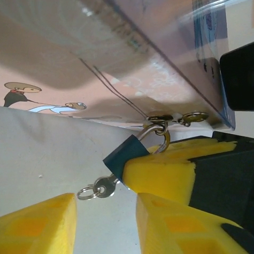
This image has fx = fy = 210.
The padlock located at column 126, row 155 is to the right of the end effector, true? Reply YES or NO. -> YES
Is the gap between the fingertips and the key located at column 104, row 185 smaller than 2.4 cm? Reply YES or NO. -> NO
